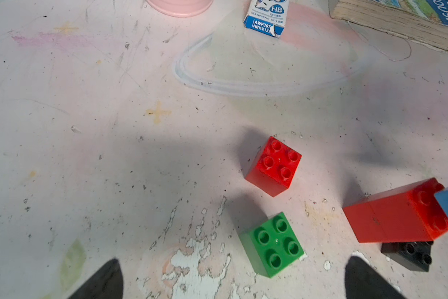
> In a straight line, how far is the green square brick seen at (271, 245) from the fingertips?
Around 3.8 in, I'd say.
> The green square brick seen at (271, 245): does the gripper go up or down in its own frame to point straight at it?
Shift down.
